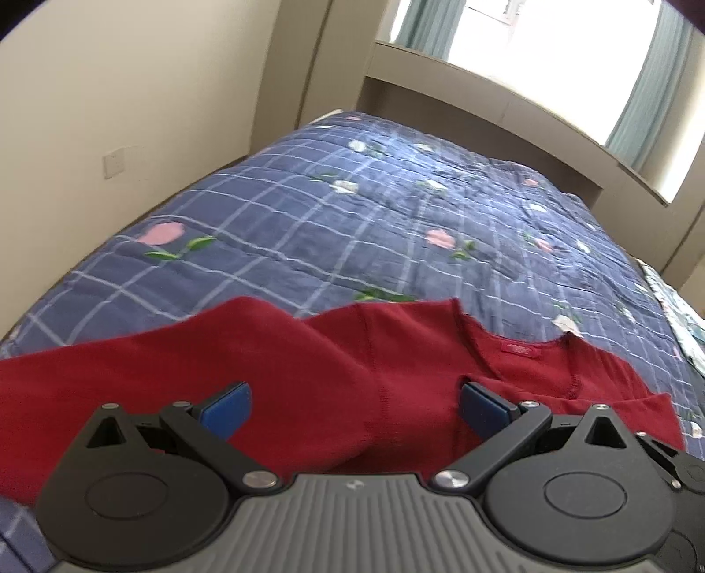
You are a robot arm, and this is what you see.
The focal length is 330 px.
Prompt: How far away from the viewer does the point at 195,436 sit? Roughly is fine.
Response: 7 cm

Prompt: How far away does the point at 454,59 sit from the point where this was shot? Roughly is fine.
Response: 148 cm

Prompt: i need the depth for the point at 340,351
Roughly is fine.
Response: 23 cm

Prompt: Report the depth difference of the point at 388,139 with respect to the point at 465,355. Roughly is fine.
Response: 49 cm

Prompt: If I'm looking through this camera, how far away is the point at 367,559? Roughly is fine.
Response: 4 cm

